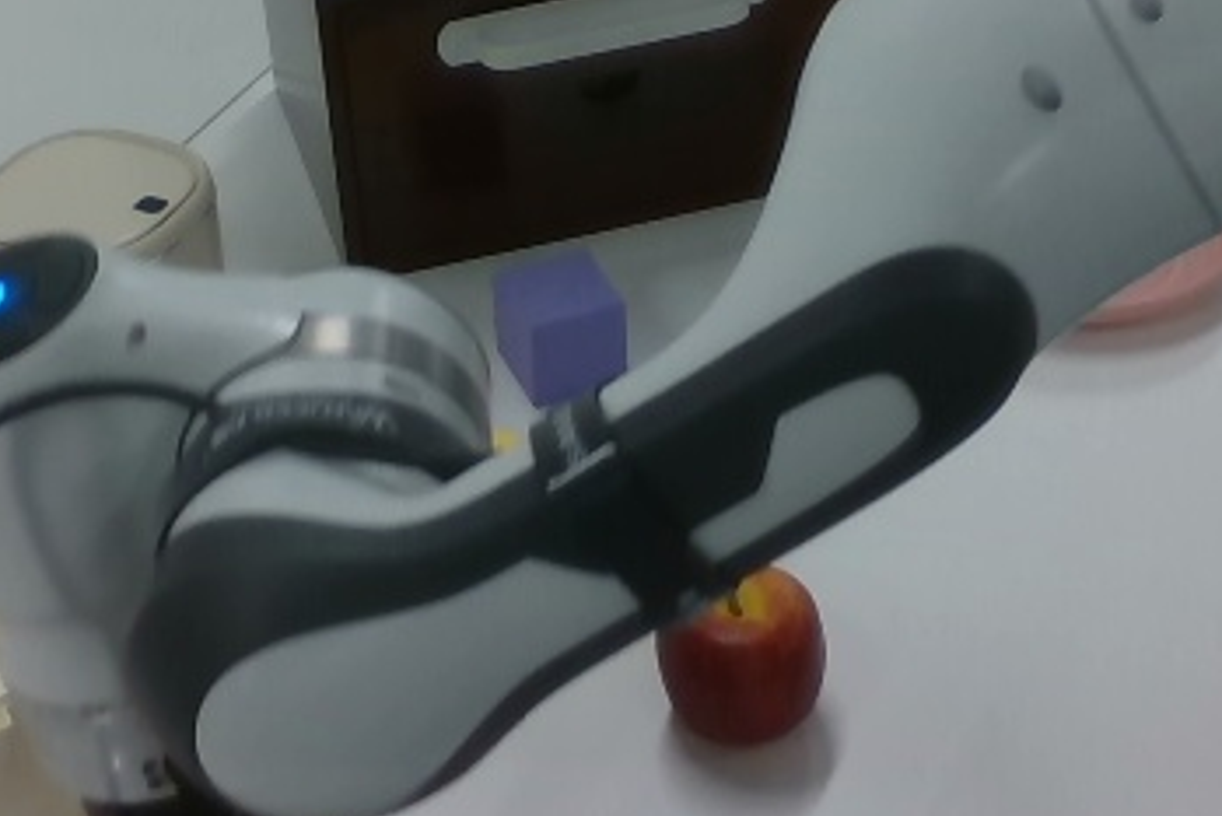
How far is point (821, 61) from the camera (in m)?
0.571
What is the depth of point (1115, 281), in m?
0.552
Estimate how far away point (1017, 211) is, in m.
0.529
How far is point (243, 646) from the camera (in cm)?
54.3
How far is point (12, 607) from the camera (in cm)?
64.4
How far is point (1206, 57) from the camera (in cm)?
51.9
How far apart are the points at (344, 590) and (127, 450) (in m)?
0.112
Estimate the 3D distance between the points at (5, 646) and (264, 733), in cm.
15.3
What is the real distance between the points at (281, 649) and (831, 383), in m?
0.154
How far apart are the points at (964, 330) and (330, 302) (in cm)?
19.9
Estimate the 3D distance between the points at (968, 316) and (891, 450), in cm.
4.0
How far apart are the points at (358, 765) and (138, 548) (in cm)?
11.9
